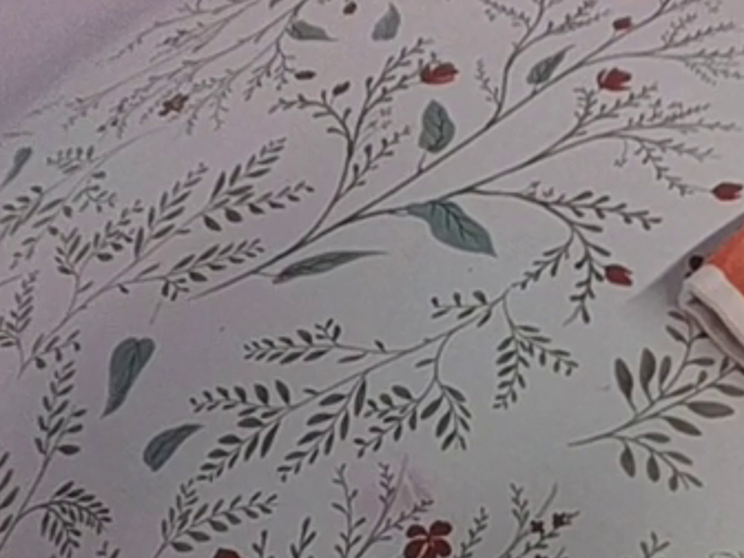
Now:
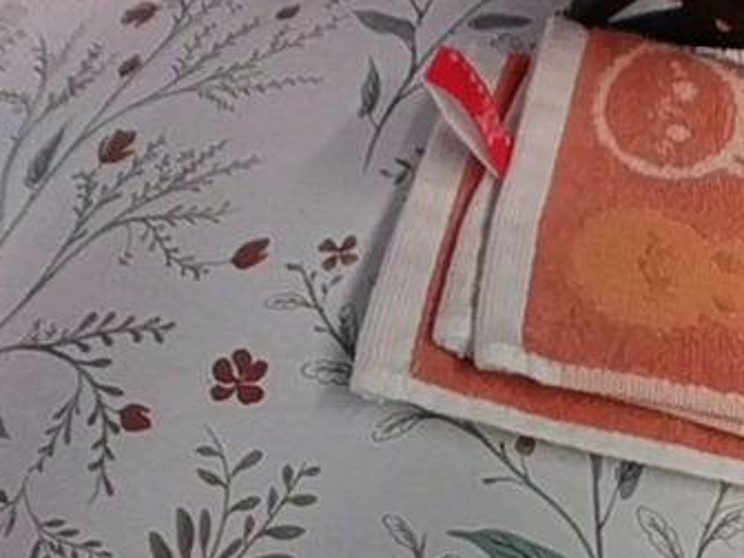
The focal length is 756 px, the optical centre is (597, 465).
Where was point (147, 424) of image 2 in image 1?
[628, 282]
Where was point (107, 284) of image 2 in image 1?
[602, 175]
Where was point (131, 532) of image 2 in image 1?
[600, 353]
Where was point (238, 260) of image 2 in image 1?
[717, 192]
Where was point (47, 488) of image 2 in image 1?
[527, 302]
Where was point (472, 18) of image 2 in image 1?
out of view
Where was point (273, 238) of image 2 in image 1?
out of view
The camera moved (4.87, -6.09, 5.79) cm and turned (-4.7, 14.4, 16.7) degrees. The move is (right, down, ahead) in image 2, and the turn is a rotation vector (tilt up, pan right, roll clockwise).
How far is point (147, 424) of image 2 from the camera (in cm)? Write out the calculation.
Match in image 1: (628, 282)
Lens distortion: too large to triangulate
Depth ≈ 17.5 cm
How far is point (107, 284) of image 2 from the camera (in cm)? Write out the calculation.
Match in image 1: (602, 175)
Lens distortion: too large to triangulate
Depth ≈ 18.5 cm
